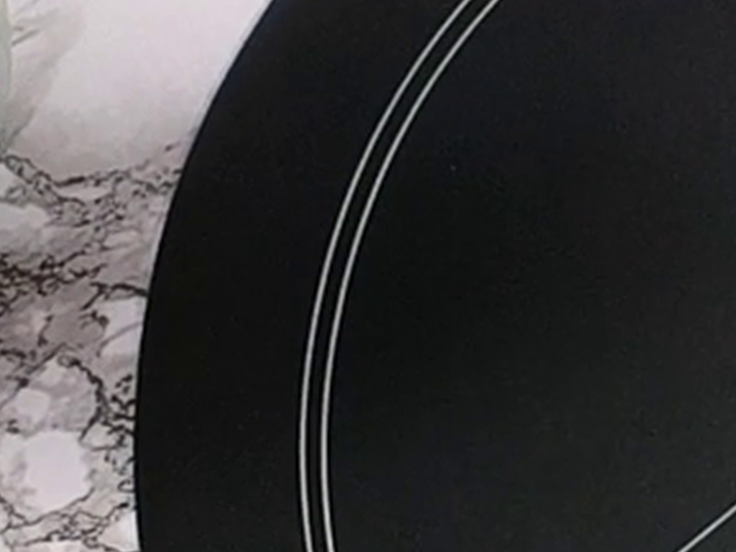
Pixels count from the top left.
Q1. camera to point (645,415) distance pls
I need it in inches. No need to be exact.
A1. 8 in

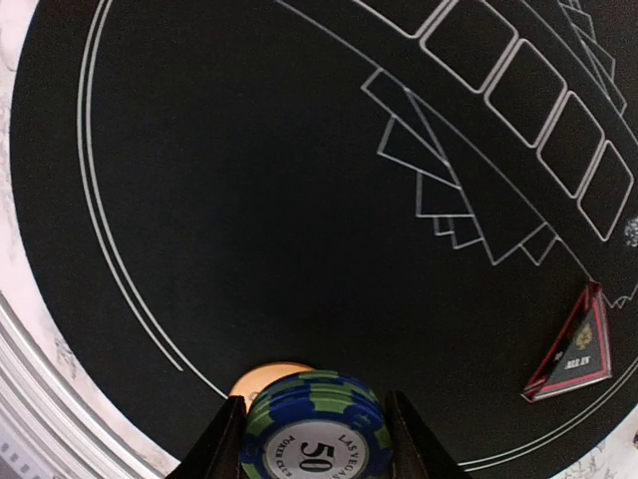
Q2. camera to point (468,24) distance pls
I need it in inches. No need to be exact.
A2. 5 in

